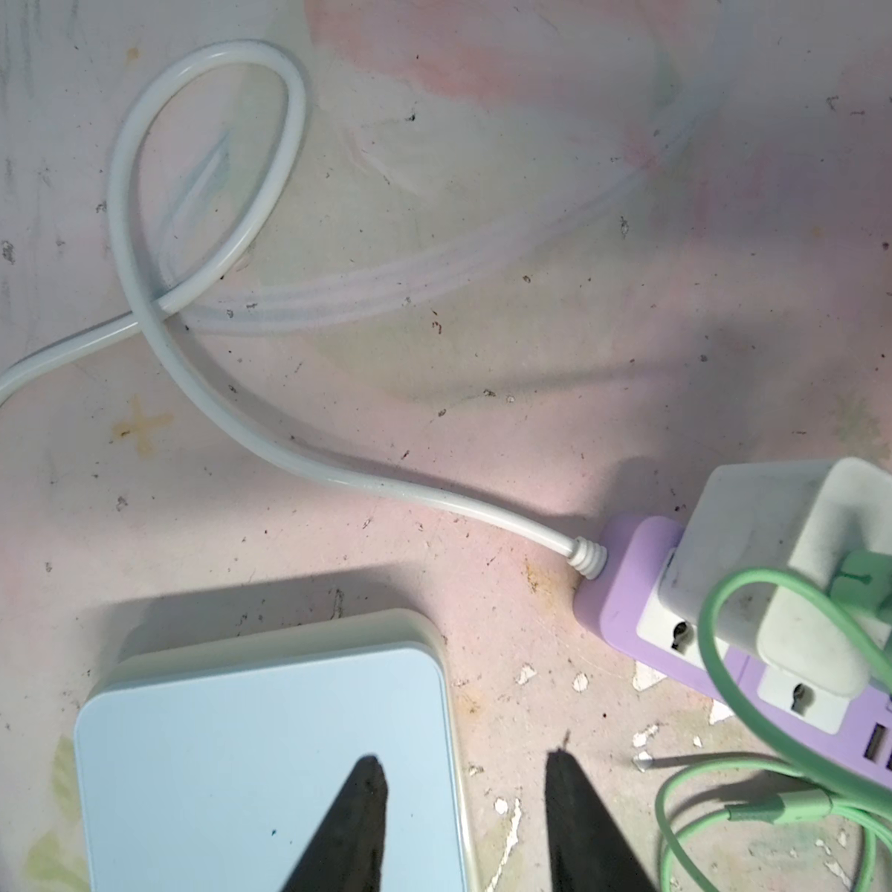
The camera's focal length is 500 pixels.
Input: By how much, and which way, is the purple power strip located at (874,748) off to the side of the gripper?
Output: Right 156 mm.
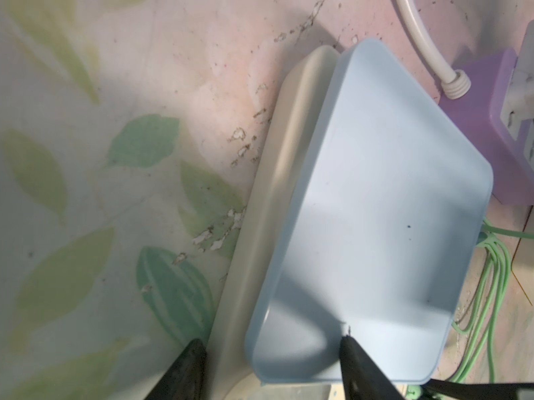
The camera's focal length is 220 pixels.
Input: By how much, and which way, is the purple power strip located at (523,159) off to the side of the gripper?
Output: Right 181 mm.
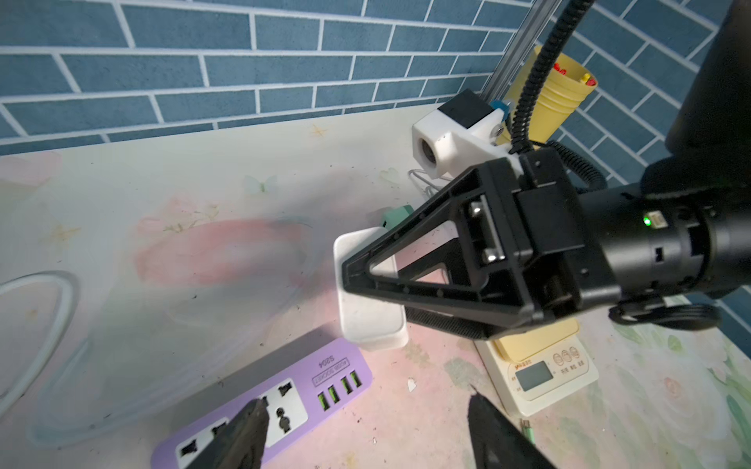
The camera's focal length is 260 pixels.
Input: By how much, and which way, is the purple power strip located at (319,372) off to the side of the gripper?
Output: Left 40 mm.
